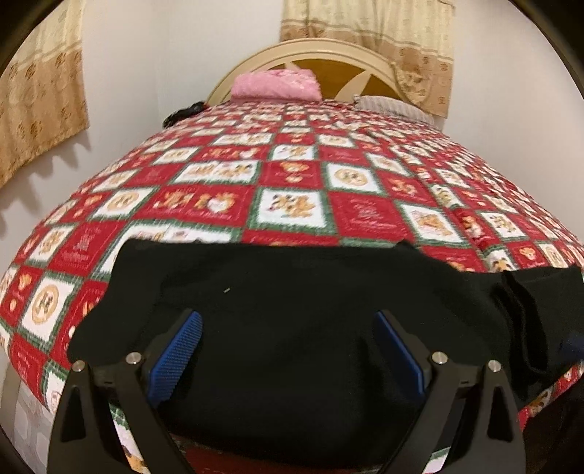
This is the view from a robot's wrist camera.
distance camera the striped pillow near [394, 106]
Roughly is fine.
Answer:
117 cm.
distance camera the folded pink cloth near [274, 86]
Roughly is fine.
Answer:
110 cm.
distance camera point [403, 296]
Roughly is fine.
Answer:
15 cm.
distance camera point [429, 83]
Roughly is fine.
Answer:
117 cm.
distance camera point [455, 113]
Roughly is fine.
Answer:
130 cm.
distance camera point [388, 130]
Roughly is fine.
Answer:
70 cm.
